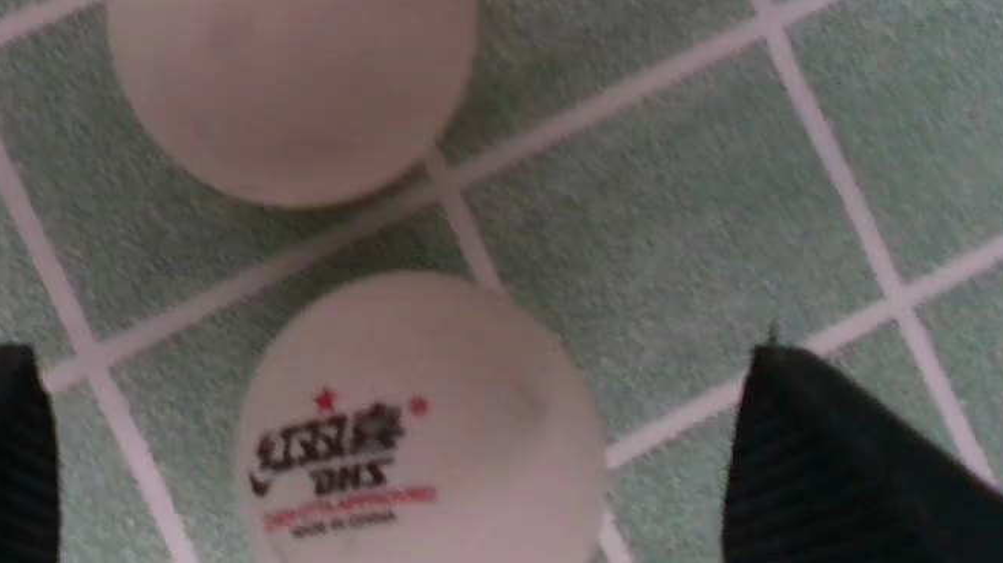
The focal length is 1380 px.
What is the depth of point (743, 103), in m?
0.183
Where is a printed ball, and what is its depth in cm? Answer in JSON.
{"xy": [422, 454], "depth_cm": 13.3}
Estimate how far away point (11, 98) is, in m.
0.169
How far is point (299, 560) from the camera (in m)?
0.137
